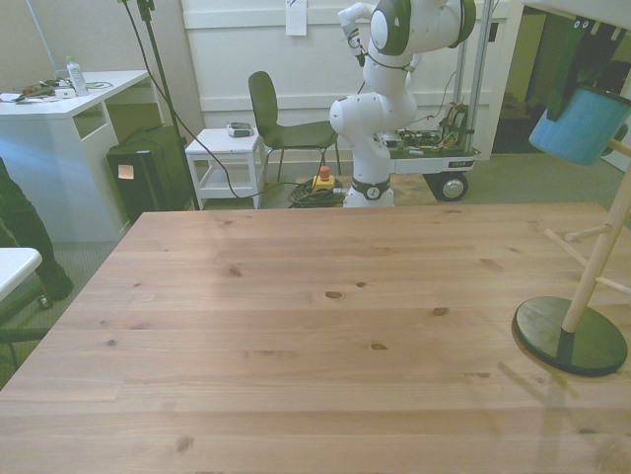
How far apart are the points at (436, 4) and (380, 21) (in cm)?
10.6
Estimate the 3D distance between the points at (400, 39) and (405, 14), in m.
0.04
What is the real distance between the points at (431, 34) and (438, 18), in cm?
2.8
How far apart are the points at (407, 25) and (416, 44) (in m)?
0.05
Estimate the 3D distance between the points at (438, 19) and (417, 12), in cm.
4.5
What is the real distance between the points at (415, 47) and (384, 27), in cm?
8.0
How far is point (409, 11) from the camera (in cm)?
71.3
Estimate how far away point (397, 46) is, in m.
0.76
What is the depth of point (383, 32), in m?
0.74
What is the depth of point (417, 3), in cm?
71.6
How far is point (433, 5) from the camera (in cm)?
72.1
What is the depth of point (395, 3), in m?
0.71
